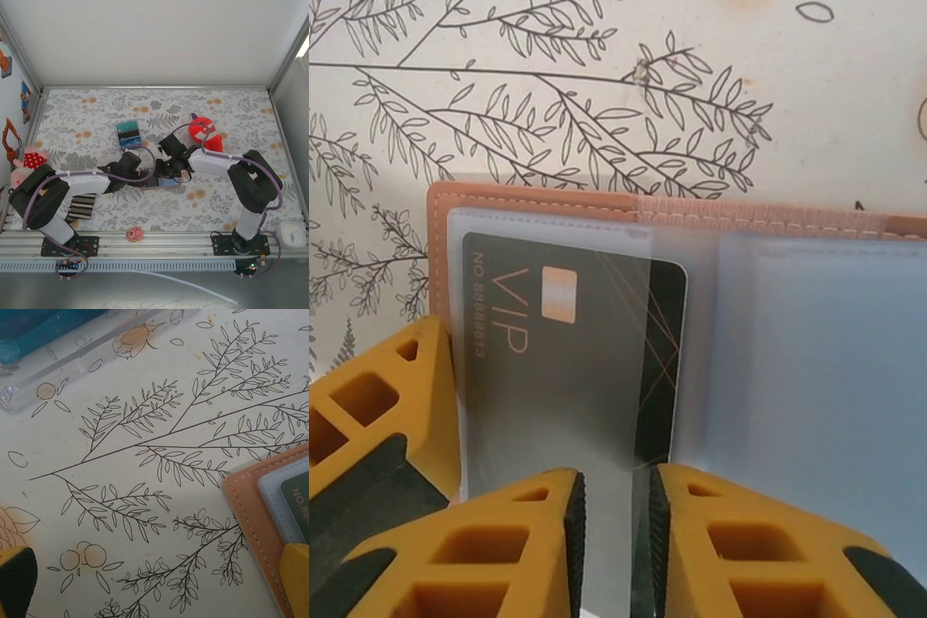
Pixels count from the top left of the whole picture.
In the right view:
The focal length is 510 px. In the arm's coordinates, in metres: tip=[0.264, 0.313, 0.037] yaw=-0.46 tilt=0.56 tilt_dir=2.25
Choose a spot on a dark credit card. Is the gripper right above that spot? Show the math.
Dark credit card: at (549, 371)
Spot straight below the gripper: (656, 451)
Offset right in the image ≈ -0.026 m
Offset up in the image ≈ 0.014 m
Image right, in the arm's axes = (cos(yaw), sin(yaw)) = (cos(-0.46), sin(-0.46)) = (0.896, -0.444)
Image up, in the arm's axes = (-sin(yaw), cos(yaw)) = (0.444, 0.896)
Move = offset right × image right + offset up × image up = -0.026 × (0.896, -0.444) + 0.014 × (0.444, 0.896) = (-0.017, 0.024) m
Goal = tip + move = (0.264, 0.313) + (-0.017, 0.024) = (0.247, 0.337) m
Distance to move = √((-0.017)² + 0.024²) = 0.029 m
Lined up (within 0.02 m)? 0.029 ≥ 0.02, so no
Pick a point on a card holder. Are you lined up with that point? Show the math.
Card holder: at (874, 383)
Spot straight below the gripper: (656, 451)
Offset right in the image ≈ 0.039 m
Offset up in the image ≈ 0.022 m
Image right, in the arm's axes = (cos(yaw), sin(yaw)) = (cos(-0.46), sin(-0.46)) = (0.896, -0.444)
Image up, in the arm's axes = (-sin(yaw), cos(yaw)) = (0.444, 0.896)
Move = offset right × image right + offset up × image up = 0.039 × (0.896, -0.444) + 0.022 × (0.444, 0.896) = (0.045, 0.002) m
Goal = tip + move = (0.264, 0.313) + (0.045, 0.002) = (0.309, 0.315) m
Distance to move = √(0.045² + 0.002²) = 0.045 m
Lined up (within 0.02 m)? 0.045 ≥ 0.02, so no
